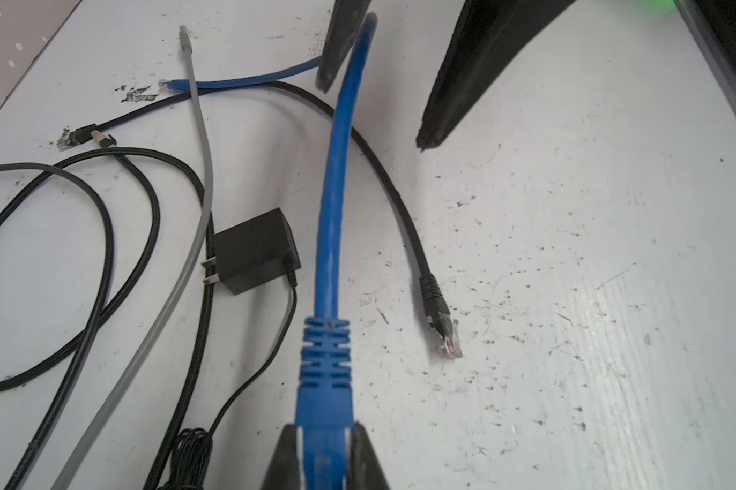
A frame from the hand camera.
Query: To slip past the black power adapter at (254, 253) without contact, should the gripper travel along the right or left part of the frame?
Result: right
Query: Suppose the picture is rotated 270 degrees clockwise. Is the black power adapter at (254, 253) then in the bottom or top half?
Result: bottom
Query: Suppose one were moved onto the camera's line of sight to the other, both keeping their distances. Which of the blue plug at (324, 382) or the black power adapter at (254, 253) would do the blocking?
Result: the blue plug
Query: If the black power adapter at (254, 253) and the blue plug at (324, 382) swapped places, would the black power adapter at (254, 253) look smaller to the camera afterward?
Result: no
